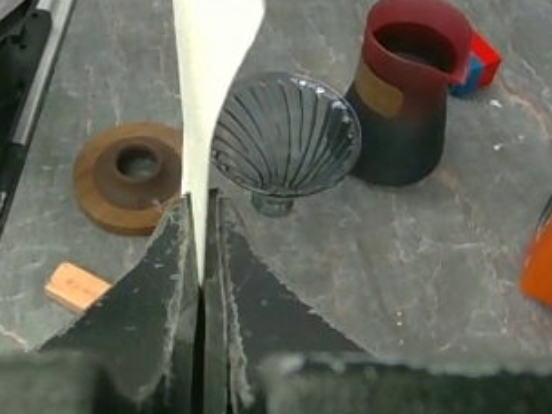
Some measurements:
Prompt: How far is the point at x=518, y=157 from where the picture was taken?
Response: approximately 65.2 cm

Prompt: What's the distance from my viewpoint to the point at x=82, y=20?
Response: approximately 70.0 cm

Prompt: What's the depth of the point at x=0, y=95 in this frame?
Response: approximately 60.9 cm

Prompt: Would the point at x=140, y=88 be farther from the viewpoint than the point at x=418, y=19?
Response: yes

Prompt: Distance of the point at x=338, y=42 from the lens?
Response: approximately 70.8 cm

Prompt: Quick check: how far is the point at x=0, y=95 from the point at x=418, y=19?
Response: approximately 32.9 cm

Prompt: Checking: how far is the point at x=109, y=342 from my camera right now?
Response: approximately 8.0 cm

